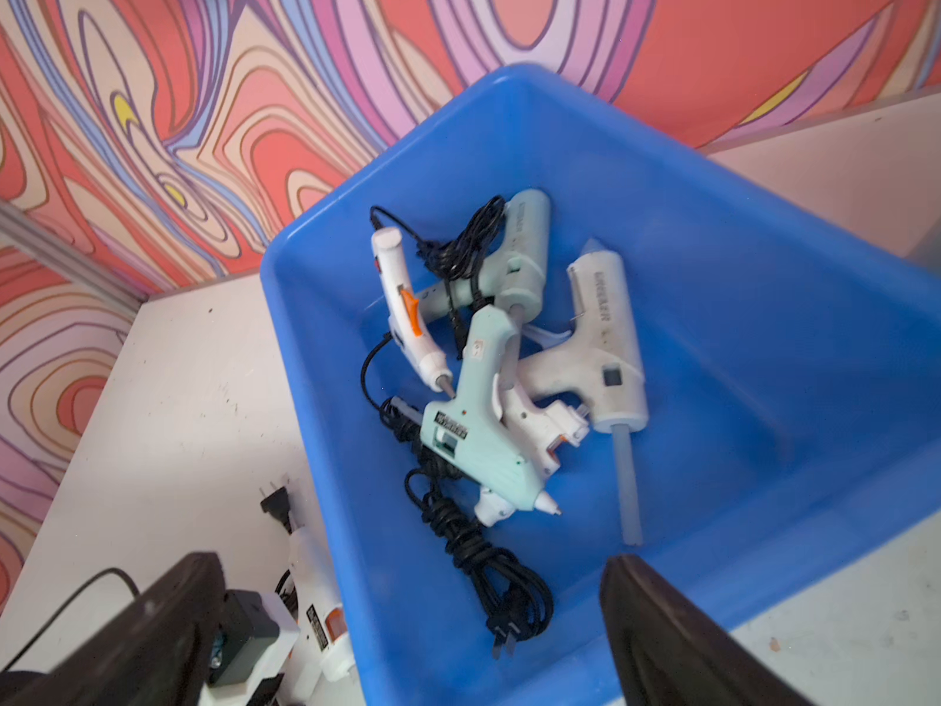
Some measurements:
Q1. What is the distance that the fingertips are from the blue storage box at (823, 366)? No need to be exact.
A1. Distance is 260mm.

Q2. what is distance of the white glue gun at (423, 354) to the camera
No need to be exact.
A2. Approximately 338mm.

Q3. What's the horizontal offset of the white glue gun at (423, 354) from the tool tip in this view? No need to be exact.
A3. Probably 2mm right.

